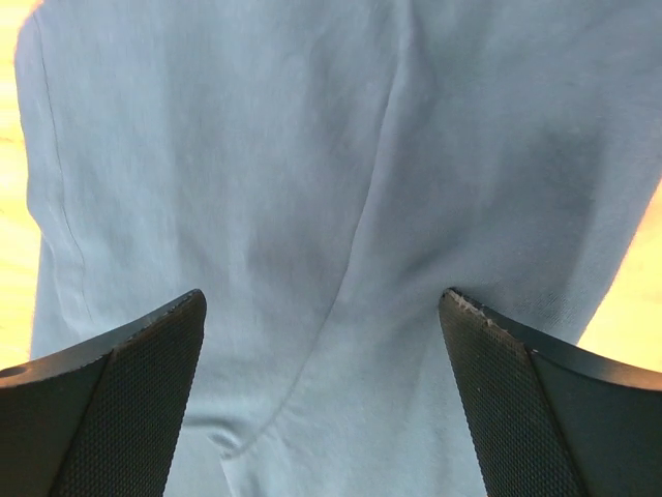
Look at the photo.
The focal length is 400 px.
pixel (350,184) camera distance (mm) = 153
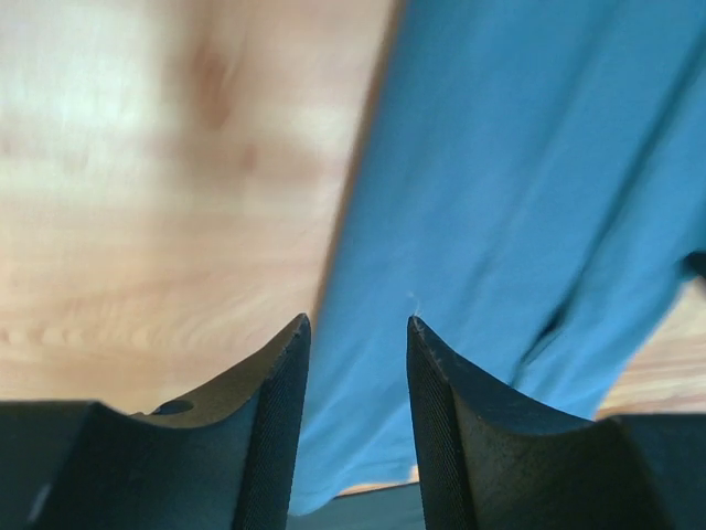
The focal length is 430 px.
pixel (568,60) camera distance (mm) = 178
